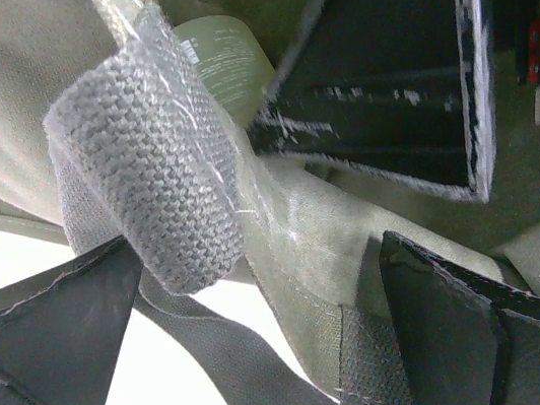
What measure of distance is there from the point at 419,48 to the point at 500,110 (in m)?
0.187

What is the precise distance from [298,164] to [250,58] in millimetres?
172

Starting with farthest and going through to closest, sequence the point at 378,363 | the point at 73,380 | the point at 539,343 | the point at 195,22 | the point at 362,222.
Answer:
the point at 195,22 > the point at 362,222 > the point at 378,363 > the point at 73,380 > the point at 539,343

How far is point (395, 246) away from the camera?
132mm

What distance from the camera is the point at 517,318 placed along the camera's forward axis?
0.072 metres

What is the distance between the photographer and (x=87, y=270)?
10.4 centimetres

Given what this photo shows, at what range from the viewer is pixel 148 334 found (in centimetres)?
29.0

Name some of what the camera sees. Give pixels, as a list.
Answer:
- strap handle (156,188)

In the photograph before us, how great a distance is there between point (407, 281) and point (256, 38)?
10.43 inches

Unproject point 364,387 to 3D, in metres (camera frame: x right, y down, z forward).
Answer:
(0.027, 0.053, 0.116)

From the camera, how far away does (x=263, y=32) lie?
323mm

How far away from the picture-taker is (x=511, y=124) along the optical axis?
241mm

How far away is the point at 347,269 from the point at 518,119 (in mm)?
176

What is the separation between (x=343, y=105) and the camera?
0.113 metres

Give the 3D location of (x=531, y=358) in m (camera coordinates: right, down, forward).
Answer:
(0.043, 0.026, 0.066)

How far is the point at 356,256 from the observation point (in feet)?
0.460

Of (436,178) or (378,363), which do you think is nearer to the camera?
(436,178)

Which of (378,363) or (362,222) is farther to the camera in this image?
(362,222)
